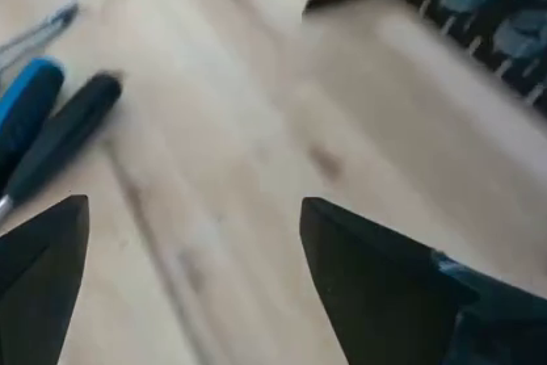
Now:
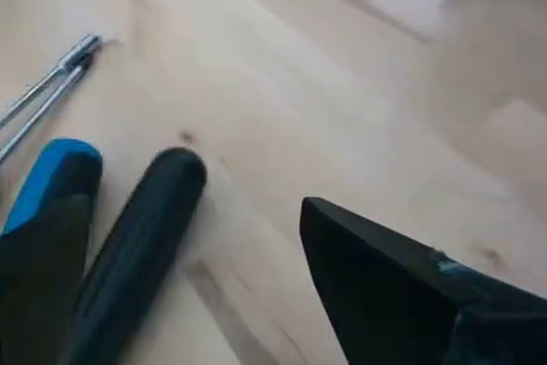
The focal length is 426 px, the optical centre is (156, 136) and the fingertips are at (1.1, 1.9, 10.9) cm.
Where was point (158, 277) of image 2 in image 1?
[80, 141]
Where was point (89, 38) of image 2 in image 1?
[72, 3]
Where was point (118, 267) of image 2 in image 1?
[61, 129]
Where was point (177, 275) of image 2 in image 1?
[92, 143]
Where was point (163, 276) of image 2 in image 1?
[83, 141]
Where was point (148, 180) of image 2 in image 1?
[86, 89]
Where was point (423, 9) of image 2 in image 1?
[286, 25]
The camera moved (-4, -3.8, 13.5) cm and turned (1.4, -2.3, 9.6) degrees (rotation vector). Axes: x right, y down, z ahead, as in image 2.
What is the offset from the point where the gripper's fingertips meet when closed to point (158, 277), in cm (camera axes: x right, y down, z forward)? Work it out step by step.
Same point in image 1: (80, 141)
Lens distortion: small
Without the rotation = (80, 141) rotated by (-1.4, 2.3, -9.6) degrees = (100, 162)
Disparity in y = 162 - 277 = -115 px
Pixels from centre = 162 - 136 = 26 px
Depth = (focal length · move down - pixels from centre · move ahead) / disparity = (426 · (-3.8) - 26 · 13.5) / (-115) = (-1618.8 - 351) / (-115) = -1969.8 / (-115) = 17.1 cm
Right of the camera = (x - centre x) · depth / focal length = (158 - 156) · 17.1 / 426 = 0.1 cm
Down from the camera = (y - centre y) · depth / focal length = (277 - 136) · 17.1 / 426 = 5.7 cm
From the fingertips = (right, down, depth) - fingertips = (0.1, 5.7, 17.1) - (1.1, 1.9, 10.9) = (-1.0, 3.8, 6.2) cm
If I closed now, would that point be between the fingertips? no
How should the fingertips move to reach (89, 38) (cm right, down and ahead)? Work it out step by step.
Same point in image 1: (72, 3)
Lens distortion: small, but the shift is too small to rely on once the turn is undone
Estimated depth ≈ 26.9 cm
Right of the camera = (x - centre x) · depth / focal length = (89 - 156) · 26.9 / 426 = -4.2 cm
Down from the camera = (y - centre y) · depth / focal length = (38 - 136) · 26.9 / 426 = -6.2 cm
From the fingertips = (right, down, depth) - fingertips = (-4.2, -6.2, 26.9) - (1.1, 1.9, 10.9) = (-5.3, -8.1, 16.0) cm
If I closed now, would that point be between the fingertips? no
